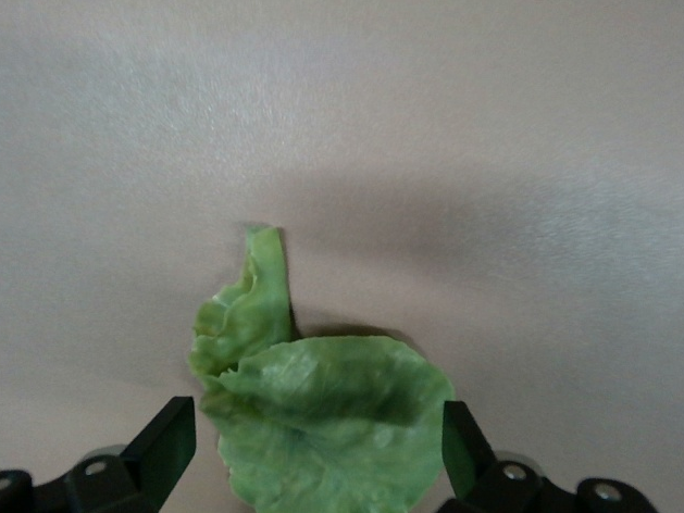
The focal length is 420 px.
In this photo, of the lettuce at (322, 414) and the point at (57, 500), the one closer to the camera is the point at (57, 500).
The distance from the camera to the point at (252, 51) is 15.2 cm.
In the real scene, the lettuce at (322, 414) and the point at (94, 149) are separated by 13.3 cm, point to point.
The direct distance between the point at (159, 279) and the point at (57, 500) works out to 8.6 cm.
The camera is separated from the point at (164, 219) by 16.6 cm.
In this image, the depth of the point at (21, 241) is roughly 16.9 cm.
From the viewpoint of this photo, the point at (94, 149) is 16.1 cm away.
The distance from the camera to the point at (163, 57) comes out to 15.4 cm.
